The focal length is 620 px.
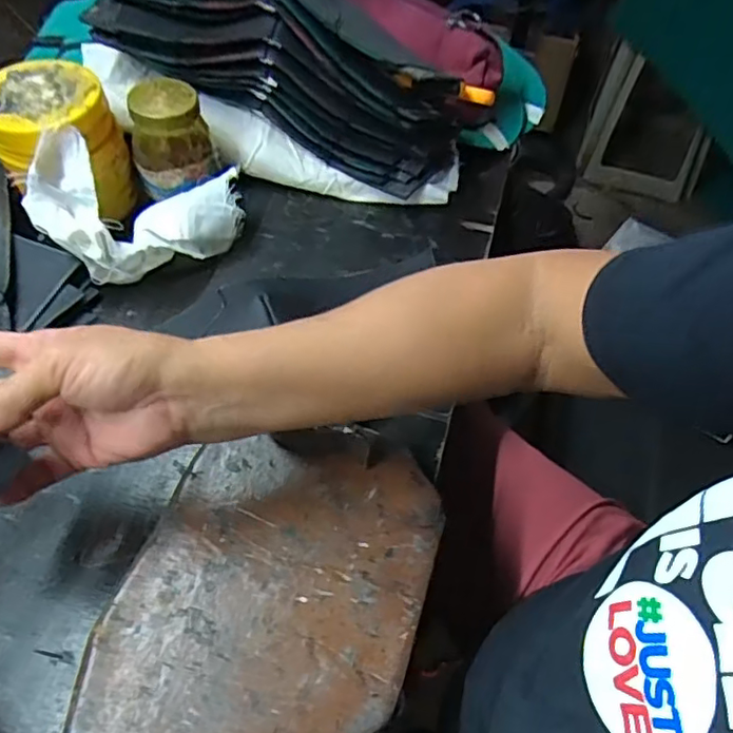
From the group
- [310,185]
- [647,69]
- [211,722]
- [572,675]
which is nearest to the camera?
[572,675]

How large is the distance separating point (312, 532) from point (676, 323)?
238 millimetres

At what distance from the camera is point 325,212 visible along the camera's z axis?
0.604m

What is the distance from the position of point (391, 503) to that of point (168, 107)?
364 millimetres

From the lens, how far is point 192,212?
531mm

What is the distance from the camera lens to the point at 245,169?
610 mm

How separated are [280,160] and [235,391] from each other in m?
0.342

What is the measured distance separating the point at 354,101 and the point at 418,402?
12.77 inches

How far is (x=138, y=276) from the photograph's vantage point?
0.536m

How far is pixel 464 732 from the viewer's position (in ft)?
1.165

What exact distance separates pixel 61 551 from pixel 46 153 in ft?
0.974

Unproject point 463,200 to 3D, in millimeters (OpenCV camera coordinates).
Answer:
(95, -154, 616)

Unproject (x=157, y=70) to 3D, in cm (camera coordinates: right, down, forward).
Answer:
(-18.8, -26.4, 62.3)

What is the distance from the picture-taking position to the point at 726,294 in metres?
0.264

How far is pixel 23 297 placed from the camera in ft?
1.645

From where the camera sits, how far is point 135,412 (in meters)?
0.327

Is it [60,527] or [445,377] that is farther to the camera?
[60,527]

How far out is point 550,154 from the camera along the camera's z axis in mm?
1814

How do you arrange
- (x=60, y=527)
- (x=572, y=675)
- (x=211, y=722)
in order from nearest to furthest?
(x=572, y=675) → (x=211, y=722) → (x=60, y=527)

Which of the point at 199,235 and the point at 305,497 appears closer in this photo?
the point at 305,497

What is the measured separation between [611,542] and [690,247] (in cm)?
27.2

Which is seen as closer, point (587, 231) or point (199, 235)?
point (199, 235)

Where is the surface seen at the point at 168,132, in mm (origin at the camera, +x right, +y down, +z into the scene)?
(-159, -184, 544)
